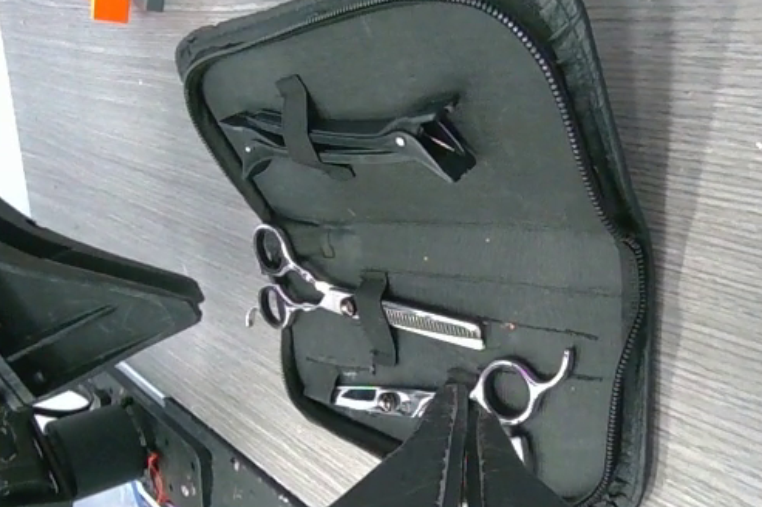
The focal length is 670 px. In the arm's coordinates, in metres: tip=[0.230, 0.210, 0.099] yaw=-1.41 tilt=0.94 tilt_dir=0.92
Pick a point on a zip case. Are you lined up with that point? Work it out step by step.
Zip case: pixel (398, 104)
Where the gripper would land if lowered straight down: (655, 351)
Gap right in the picture ≈ -0.082 m
Gap up in the picture ≈ 0.075 m
Picture right, in the arm's axes = (cos(yaw), sin(yaw)) = (cos(-1.41), sin(-1.41)) = (0.160, -0.987)
Picture up, in the arm's axes = (-sin(yaw), cos(yaw)) = (0.987, 0.160)
Move = gap right × picture right + gap up × picture up = -0.082 × (0.160, -0.987) + 0.075 × (0.987, 0.160) = (0.061, 0.093) m
Target = tip + move = (0.230, 0.210) + (0.061, 0.093) = (0.291, 0.303) m
Distance to move = √(0.061² + 0.093²) = 0.111 m
Lined up (within 0.02 m)? 0.111 ≥ 0.02, so no
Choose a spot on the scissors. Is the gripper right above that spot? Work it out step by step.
Scissors: pixel (274, 309)
Where the gripper would land if lowered straight down: (655, 351)
Gap right in the picture ≈ -0.213 m
Gap up in the picture ≈ -0.017 m (measured parallel to the ground, though from here the point appears above the landing spot)
Picture right, in the arm's axes = (cos(yaw), sin(yaw)) = (cos(-1.41), sin(-1.41)) = (0.160, -0.987)
Picture up, in the arm's axes = (-sin(yaw), cos(yaw)) = (0.987, 0.160)
Move = gap right × picture right + gap up × picture up = -0.213 × (0.160, -0.987) + (-0.017) × (0.987, 0.160) = (-0.051, 0.208) m
Target = tip + move = (0.230, 0.210) + (-0.051, 0.208) = (0.179, 0.418) m
Distance to move = √((-0.051)² + 0.208²) = 0.214 m
Lined up (within 0.02 m)? 0.214 ≥ 0.02, so no
